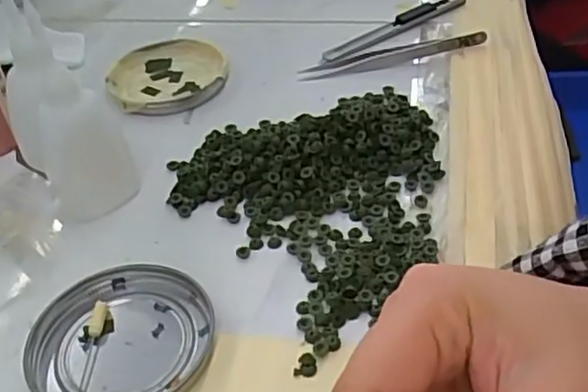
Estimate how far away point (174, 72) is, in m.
0.442
